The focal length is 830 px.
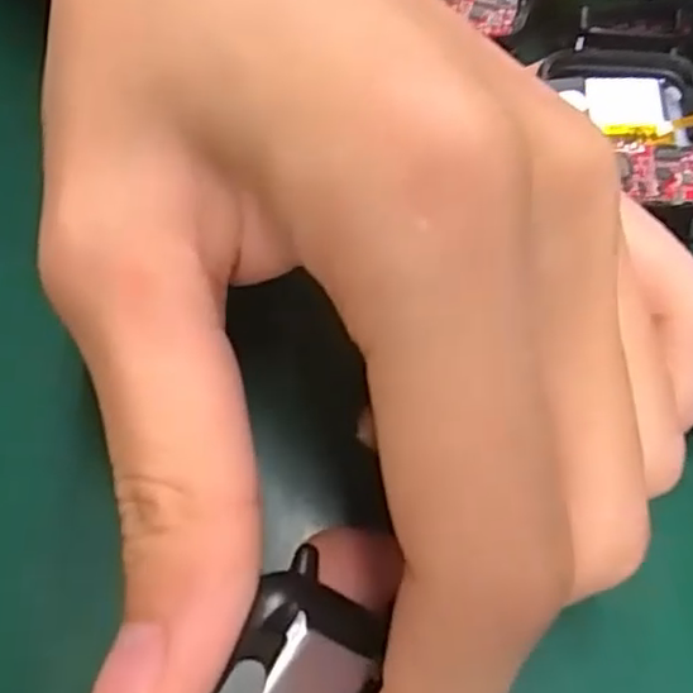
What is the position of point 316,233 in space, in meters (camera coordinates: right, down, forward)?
(-0.004, -0.013, 0.097)

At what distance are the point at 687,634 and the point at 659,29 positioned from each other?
1.356 feet

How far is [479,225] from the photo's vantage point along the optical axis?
91mm

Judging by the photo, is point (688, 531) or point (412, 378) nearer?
point (412, 378)

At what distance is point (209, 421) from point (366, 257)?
3.4 centimetres

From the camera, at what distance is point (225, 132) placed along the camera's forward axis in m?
0.10

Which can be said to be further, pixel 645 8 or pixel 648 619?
pixel 648 619

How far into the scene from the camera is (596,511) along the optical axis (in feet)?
0.37

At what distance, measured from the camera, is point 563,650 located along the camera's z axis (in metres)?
0.50

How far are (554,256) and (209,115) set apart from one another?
0.05 meters

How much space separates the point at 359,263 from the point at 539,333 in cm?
2.5

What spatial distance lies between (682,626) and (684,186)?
401mm

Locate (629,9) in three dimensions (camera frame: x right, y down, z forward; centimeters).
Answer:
(6.4, -7.6, 18.3)

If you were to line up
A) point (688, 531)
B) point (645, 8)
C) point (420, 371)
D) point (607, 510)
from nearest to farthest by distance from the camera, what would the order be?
1. point (420, 371)
2. point (607, 510)
3. point (645, 8)
4. point (688, 531)

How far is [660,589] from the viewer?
1.644 ft

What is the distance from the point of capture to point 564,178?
0.341 feet

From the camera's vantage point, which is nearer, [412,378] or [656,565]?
[412,378]

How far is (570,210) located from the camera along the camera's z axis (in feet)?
0.35

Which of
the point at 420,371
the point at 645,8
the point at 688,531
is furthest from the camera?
the point at 688,531

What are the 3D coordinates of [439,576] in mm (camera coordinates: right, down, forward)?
(10, 26, 96)

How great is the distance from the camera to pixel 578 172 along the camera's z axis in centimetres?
10.5

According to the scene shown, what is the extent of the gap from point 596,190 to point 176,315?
0.06 m

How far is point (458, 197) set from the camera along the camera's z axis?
0.09 meters
